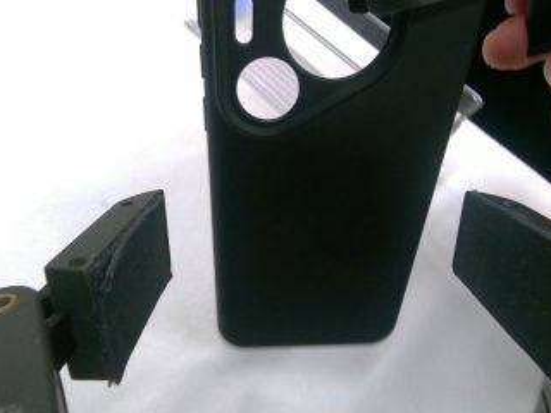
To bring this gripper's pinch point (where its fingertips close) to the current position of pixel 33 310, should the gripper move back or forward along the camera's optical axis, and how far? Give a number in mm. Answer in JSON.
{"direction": "back", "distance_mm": 53}

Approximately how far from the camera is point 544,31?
124 mm

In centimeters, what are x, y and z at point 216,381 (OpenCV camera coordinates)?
(-2.7, 8.0, 17.1)

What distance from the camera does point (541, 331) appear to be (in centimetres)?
8.2

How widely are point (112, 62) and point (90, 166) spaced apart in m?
0.106

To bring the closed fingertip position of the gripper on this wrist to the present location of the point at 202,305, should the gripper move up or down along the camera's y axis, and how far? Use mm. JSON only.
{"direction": "down", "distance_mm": 44}

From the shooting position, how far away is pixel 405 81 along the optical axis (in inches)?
4.12

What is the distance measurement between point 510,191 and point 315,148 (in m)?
0.333

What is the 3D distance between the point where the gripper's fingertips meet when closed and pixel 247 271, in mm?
29

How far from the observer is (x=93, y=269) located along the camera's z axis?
6.5 cm

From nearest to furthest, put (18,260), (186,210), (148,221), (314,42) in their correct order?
1. (148,221)
2. (18,260)
3. (186,210)
4. (314,42)

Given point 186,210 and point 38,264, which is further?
point 186,210

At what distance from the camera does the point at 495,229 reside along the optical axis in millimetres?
95

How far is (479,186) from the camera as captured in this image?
34.9 cm

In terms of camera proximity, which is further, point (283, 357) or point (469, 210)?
point (283, 357)

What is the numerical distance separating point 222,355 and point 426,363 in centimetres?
11.9

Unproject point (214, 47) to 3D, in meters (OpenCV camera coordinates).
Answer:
(-0.016, -0.041, 0.095)

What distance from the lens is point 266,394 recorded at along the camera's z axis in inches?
6.87

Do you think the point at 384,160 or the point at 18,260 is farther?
the point at 18,260

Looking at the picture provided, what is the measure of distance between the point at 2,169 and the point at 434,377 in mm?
264

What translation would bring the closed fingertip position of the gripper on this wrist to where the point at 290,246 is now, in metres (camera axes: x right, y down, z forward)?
(-0.005, 0.007, 0.013)

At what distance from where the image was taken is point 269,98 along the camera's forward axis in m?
0.319

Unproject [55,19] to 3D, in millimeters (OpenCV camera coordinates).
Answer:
(-172, -146, 287)

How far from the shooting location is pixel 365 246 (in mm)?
129

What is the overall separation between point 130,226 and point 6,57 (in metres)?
0.246

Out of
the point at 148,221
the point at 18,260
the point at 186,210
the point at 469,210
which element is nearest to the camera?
the point at 148,221
